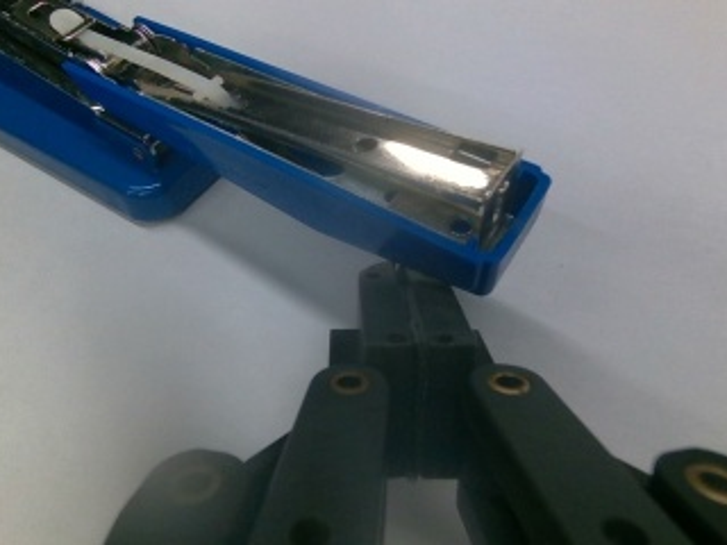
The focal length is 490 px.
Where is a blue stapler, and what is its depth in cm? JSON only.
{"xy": [141, 110], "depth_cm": 11.3}
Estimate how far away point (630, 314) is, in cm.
11.6
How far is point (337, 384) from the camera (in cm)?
7.0
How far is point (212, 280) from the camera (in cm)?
12.3
